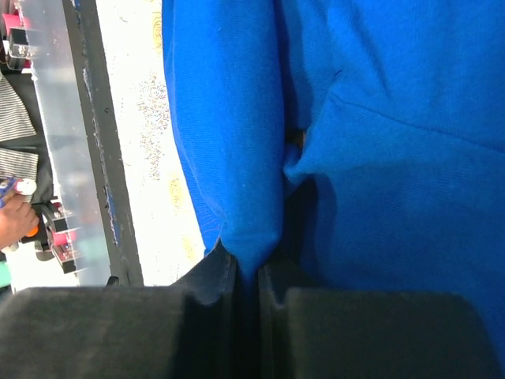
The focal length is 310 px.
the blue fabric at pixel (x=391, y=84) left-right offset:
39 millimeters to the right
